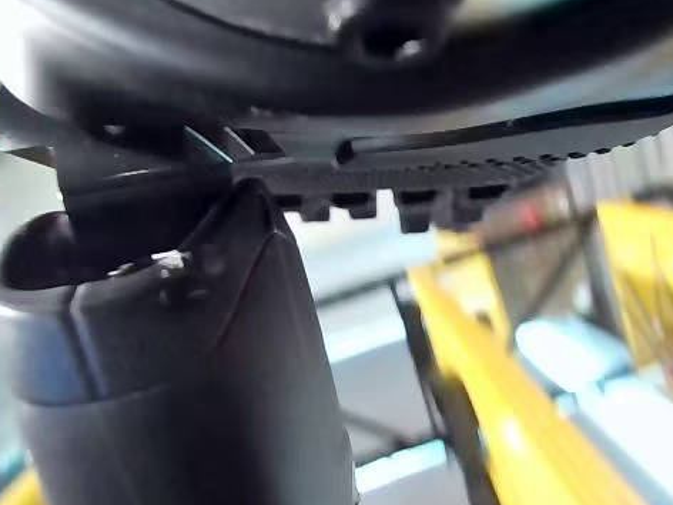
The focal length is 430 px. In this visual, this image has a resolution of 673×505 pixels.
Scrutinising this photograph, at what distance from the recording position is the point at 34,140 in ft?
0.219

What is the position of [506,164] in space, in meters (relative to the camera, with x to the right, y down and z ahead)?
(0.032, -0.017, 0.081)

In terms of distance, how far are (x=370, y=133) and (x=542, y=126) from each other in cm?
2.8

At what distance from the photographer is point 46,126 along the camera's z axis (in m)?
0.066

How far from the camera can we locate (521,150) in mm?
76

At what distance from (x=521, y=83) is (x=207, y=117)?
4.3 centimetres

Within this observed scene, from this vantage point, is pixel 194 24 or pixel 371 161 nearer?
pixel 194 24

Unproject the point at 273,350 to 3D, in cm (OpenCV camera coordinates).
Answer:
(-1.0, 1.6, 6.9)

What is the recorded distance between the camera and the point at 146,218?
0.069m

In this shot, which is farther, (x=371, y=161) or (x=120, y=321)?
(x=371, y=161)

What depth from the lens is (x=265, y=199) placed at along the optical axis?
7.5cm

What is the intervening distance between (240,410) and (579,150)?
7.5 cm

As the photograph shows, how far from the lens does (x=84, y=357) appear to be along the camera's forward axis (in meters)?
0.053

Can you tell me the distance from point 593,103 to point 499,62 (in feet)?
0.063

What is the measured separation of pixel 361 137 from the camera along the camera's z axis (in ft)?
0.216

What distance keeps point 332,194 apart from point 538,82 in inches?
1.75

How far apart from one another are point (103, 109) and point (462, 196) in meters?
0.071

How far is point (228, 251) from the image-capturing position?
0.206 ft

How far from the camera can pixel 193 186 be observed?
0.222ft

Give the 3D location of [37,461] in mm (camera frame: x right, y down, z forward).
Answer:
(-42, 29, 61)
